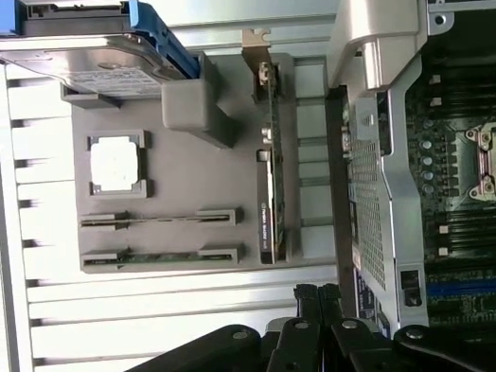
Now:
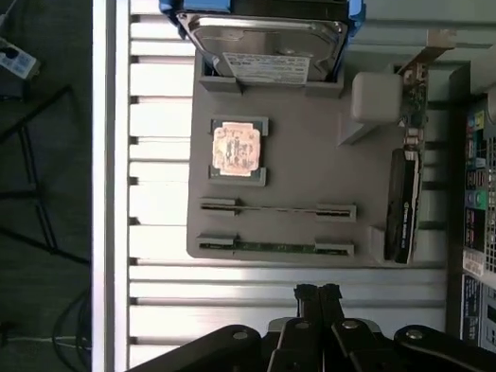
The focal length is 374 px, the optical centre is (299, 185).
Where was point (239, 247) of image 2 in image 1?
[126, 260]
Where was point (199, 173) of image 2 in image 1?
[82, 191]
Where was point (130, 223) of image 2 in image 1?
[25, 246]
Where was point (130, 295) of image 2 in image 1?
[30, 317]
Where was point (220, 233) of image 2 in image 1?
[109, 248]
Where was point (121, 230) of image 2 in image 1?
[16, 253]
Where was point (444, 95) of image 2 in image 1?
[322, 89]
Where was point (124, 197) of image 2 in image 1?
[16, 221]
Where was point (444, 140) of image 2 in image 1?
[326, 135]
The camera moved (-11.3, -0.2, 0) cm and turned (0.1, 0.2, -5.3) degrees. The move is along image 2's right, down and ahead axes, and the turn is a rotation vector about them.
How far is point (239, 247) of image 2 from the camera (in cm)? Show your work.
In image 1: (126, 260)
Lens distortion: small
Corrected for the turn = (126, 260) rotated by (-0.1, -0.2, 5.3) degrees = (118, 244)
Shift in x = 118 − 239 = -121 px
Pixels from centre = 118 − 299 = -181 px
Depth = (focal length × move right − pixels from centre × move ahead) ÷ shift = (374 × (-11.3) − (-181) × 0) ÷ (-121) = (-4226.2 − 0) ÷ (-121) = -4226.2 ÷ (-121) = 34.9 cm
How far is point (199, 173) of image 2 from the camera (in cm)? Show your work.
In image 1: (82, 191)
Lens distortion: small
Corrected for the turn = (82, 191) rotated by (-0.1, -0.2, 5.3) degrees = (81, 171)
Shift in x = 81 − 199 = -118 px
Pixels from centre = 81 − 299 = -218 px
Depth = (focal length × move right − pixels from centre × move ahead) ÷ shift = (374 × (-11.3) − (-218) × 0) ÷ (-118) = (-4226.2 − 0) ÷ (-118) = -4226.2 ÷ (-118) = 35.8 cm
